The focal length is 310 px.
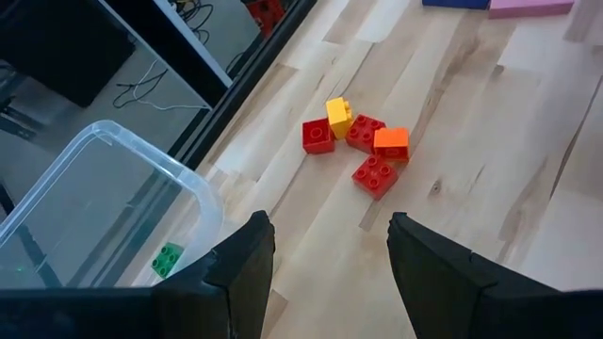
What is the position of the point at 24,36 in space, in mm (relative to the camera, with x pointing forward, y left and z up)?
(1786, 1652, 804)

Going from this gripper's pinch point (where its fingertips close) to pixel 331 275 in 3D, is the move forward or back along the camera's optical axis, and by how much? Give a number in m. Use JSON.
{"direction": "forward", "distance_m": 0.181}

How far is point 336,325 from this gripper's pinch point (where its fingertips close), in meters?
0.200

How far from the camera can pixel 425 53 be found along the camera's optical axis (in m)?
0.358

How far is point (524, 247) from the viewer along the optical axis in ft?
0.807

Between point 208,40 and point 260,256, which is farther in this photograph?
point 208,40

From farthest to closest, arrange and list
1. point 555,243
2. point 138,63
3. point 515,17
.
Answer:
1. point 138,63
2. point 515,17
3. point 555,243

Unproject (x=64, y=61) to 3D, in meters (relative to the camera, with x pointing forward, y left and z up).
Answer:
(1.980, 1.572, 0.727)

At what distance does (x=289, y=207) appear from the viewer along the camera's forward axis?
335 millimetres

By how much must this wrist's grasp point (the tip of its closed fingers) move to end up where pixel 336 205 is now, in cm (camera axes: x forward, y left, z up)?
(20.8, -2.4, -1.6)

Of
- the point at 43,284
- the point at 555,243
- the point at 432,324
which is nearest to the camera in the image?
the point at 432,324

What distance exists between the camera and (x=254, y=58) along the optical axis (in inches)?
16.90

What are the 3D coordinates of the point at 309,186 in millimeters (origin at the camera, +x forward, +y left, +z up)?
(338, -6, -16)

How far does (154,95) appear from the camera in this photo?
1948 millimetres

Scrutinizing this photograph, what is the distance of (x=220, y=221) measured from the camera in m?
0.183

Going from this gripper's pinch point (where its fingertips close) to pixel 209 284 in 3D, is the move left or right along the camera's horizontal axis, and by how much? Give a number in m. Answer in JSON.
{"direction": "left", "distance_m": 0.028}

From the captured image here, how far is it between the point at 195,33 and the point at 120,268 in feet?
6.853

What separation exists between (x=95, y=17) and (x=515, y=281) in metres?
2.650

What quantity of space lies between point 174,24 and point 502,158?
1.140m

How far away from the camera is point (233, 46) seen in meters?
1.876

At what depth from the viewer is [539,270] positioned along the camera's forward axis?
0.237 metres

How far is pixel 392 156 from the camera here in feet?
1.001

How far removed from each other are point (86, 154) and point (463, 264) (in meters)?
0.304

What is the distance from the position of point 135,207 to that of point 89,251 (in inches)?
2.35

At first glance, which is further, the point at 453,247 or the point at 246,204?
the point at 246,204

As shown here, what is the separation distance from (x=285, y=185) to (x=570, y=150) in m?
0.270

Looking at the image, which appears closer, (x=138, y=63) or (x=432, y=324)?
(x=432, y=324)
